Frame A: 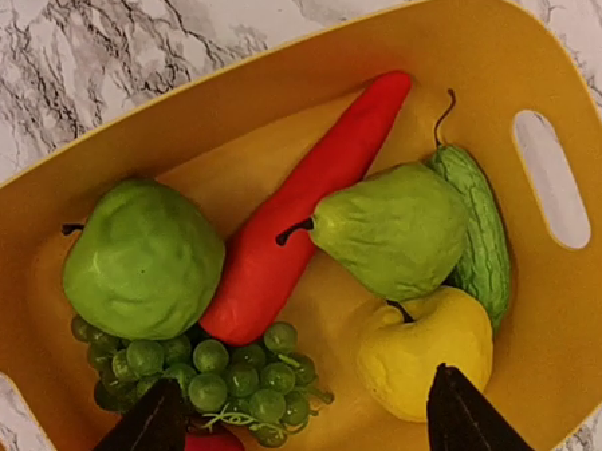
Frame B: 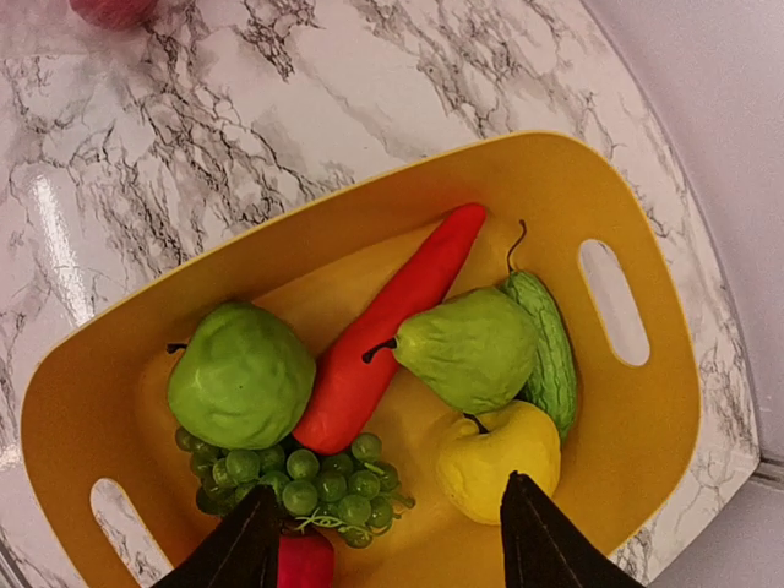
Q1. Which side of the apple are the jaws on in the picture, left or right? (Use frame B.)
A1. left

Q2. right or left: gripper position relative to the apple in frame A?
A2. left

